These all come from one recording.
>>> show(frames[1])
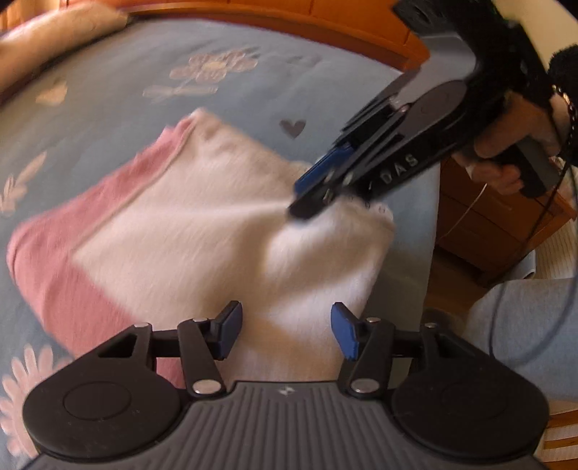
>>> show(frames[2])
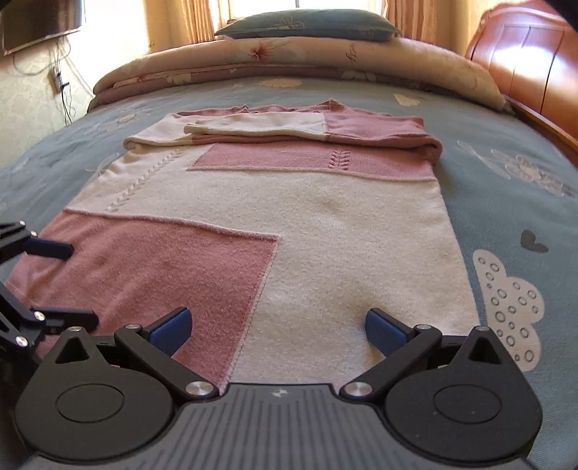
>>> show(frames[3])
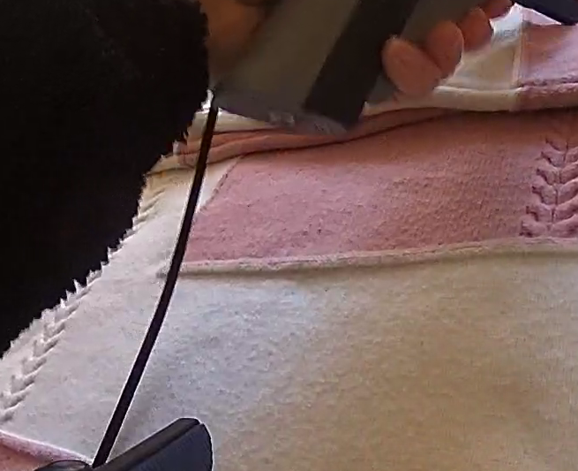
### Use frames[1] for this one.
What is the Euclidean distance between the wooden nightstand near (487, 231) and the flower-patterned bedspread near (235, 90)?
roughly 76.8cm

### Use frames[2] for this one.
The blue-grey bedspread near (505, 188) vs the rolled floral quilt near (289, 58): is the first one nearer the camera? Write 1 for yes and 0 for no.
1

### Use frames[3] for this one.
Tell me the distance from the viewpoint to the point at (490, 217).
roughly 22.2cm

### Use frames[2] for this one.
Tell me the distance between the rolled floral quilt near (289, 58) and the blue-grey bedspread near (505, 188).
roughly 81.8cm

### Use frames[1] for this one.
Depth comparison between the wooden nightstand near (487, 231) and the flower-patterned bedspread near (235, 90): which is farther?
the wooden nightstand

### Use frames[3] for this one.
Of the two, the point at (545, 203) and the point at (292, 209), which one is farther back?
the point at (292, 209)

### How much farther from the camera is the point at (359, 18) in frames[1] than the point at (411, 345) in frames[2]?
40.5cm

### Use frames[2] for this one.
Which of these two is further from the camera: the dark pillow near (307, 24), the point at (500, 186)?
the dark pillow near (307, 24)

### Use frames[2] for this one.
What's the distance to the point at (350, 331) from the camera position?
roughly 14.0cm

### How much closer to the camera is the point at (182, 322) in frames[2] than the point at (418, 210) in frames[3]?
12.4cm

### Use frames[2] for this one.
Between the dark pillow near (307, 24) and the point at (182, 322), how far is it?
roughly 104.4cm

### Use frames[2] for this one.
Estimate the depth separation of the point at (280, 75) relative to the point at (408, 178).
roughly 58.8cm

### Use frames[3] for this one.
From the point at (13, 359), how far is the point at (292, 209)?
roughly 15.7cm

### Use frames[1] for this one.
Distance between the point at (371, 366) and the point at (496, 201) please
roughly 73.8cm

